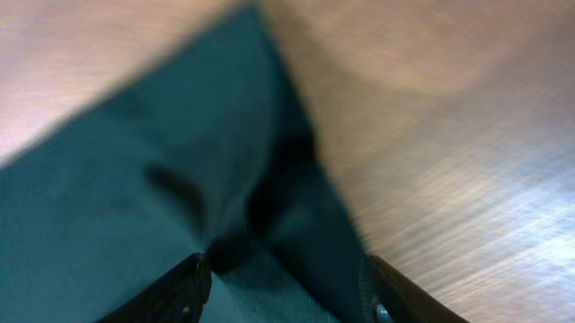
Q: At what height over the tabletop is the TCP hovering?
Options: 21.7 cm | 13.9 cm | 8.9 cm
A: 8.9 cm
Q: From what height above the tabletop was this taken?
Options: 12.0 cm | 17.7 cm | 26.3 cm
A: 17.7 cm
